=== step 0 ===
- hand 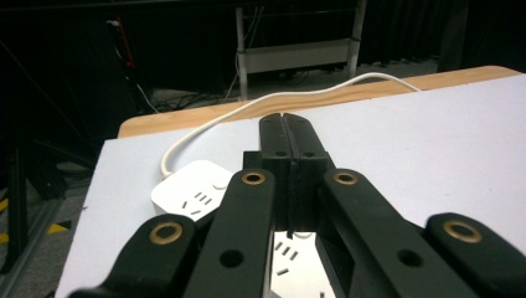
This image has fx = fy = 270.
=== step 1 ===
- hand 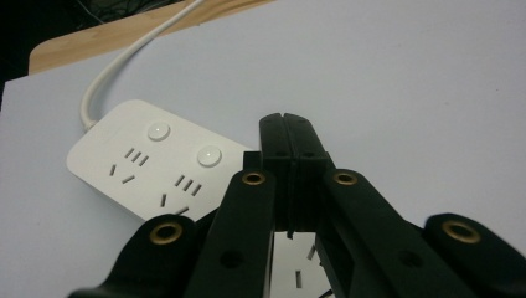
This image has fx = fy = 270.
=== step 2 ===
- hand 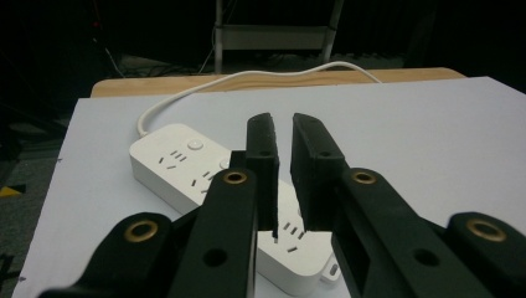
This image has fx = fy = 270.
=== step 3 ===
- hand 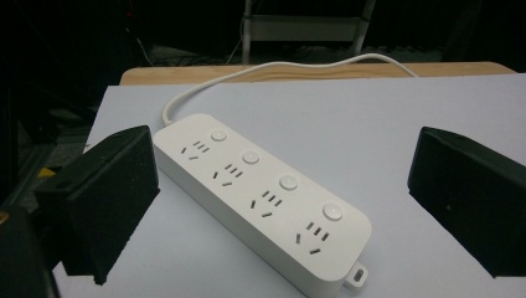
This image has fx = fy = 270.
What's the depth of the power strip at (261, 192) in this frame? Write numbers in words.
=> eight inches
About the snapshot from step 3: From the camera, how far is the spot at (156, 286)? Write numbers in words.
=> seven inches
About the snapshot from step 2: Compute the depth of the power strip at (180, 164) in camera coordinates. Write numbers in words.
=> ten inches
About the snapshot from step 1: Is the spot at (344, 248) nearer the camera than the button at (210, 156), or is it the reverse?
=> the spot at (344, 248)
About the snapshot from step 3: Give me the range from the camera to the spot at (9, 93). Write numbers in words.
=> forty inches
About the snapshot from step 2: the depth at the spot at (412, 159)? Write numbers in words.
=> fourteen inches
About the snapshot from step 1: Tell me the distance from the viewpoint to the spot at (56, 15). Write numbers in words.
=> forty-three inches
